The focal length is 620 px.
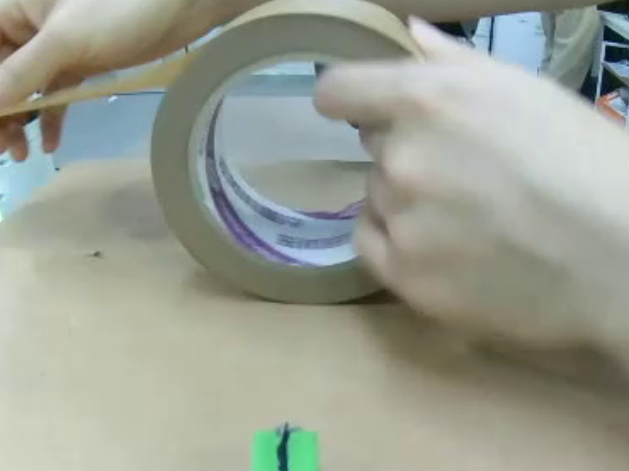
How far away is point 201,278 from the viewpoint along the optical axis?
0.817ft

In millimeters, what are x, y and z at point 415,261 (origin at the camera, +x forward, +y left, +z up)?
(184, -31, -7)

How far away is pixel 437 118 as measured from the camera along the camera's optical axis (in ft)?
0.570

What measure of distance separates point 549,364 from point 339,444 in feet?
0.272

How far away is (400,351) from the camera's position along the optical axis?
0.209 metres

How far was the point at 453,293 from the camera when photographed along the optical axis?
183 millimetres

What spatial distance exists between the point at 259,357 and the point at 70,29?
17.1 centimetres

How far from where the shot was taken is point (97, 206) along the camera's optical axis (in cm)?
31.8

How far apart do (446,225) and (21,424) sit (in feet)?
0.486

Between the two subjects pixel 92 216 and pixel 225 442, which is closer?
pixel 225 442

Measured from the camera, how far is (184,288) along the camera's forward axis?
24.4 centimetres

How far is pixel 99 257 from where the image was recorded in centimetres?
26.6

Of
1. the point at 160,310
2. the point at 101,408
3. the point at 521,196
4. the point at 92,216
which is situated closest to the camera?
the point at 521,196

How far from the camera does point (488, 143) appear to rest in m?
0.165

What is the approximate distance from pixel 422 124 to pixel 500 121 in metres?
0.024

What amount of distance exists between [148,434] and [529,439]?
118 millimetres

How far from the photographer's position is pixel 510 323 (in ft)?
0.582

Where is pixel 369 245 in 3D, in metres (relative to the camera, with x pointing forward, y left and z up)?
(0.204, -0.019, -0.003)

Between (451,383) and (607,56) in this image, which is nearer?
(451,383)

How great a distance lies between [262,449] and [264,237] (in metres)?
0.112

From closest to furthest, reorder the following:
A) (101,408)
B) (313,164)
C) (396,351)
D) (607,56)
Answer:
(101,408) → (396,351) → (313,164) → (607,56)

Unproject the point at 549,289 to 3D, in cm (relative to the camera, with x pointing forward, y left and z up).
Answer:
(16.4, -6.7, -1.4)

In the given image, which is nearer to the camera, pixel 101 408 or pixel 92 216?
pixel 101 408
